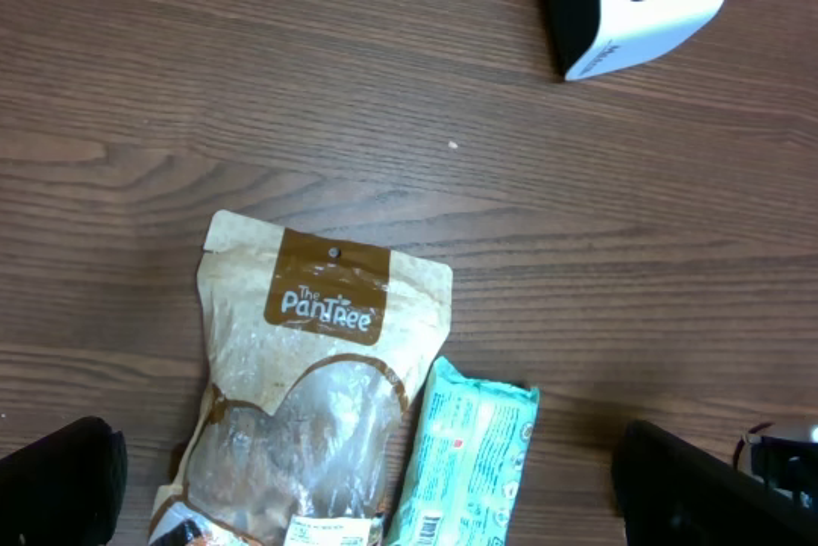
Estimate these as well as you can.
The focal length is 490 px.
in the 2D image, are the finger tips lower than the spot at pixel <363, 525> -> No.
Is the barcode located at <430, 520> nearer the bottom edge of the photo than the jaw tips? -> Yes.
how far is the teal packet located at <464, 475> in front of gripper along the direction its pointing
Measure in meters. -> Approx. 0.151 m.
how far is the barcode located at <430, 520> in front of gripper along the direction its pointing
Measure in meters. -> Approx. 0.135 m.
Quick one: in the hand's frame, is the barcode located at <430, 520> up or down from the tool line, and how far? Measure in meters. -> The up/down offset of the barcode located at <430, 520> from the tool axis, in the tool frame, is 0.199 m down.
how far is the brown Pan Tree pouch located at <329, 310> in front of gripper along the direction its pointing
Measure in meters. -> Approx. 0.179 m.
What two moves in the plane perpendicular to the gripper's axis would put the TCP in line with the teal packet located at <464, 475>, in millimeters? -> In the end effector's frame, pointing the fingers straight at the teal packet located at <464, 475> calls for a shift of 69 mm right and 177 mm down.
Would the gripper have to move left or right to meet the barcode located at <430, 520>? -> Easy: right.
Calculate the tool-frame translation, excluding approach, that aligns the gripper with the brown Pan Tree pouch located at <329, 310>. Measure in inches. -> The gripper should go 0.6 in left and 2.9 in down.
